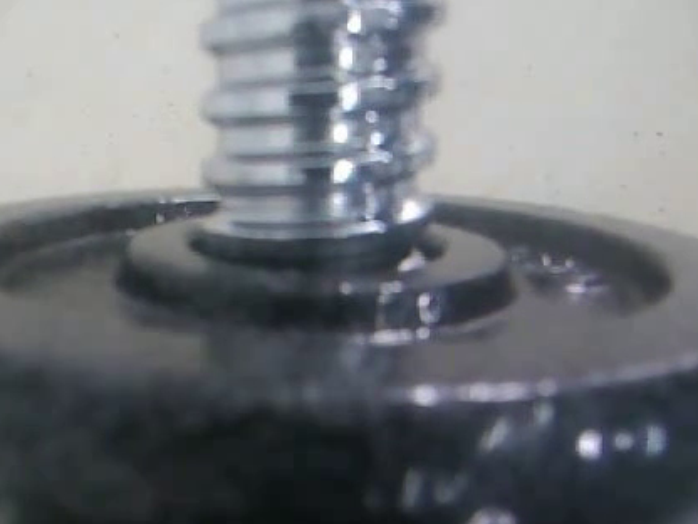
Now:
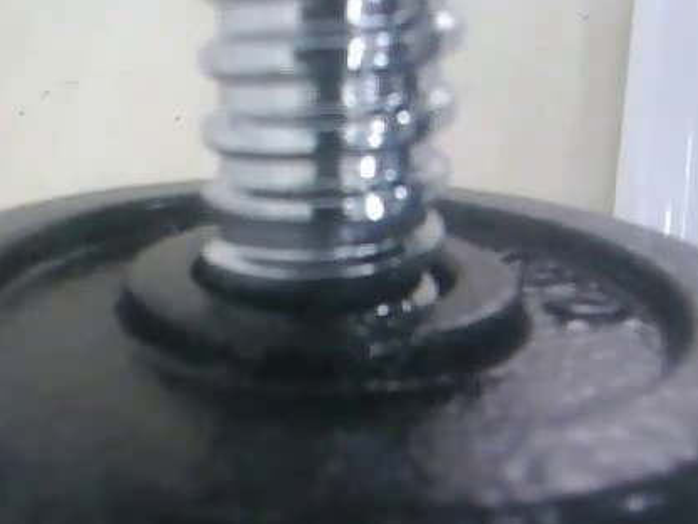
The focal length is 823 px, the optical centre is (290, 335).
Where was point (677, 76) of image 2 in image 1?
out of view
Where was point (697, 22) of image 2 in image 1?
out of view
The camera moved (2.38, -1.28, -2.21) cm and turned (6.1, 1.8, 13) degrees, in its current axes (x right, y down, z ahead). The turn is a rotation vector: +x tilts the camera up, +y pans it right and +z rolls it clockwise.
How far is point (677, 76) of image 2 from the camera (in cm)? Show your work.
Match in image 1: out of view, so can't triangulate
Estimated depth ≈ 23.1 cm
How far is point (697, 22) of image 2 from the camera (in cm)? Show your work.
Match in image 1: out of view, so can't triangulate
Estimated depth ≈ 23.4 cm
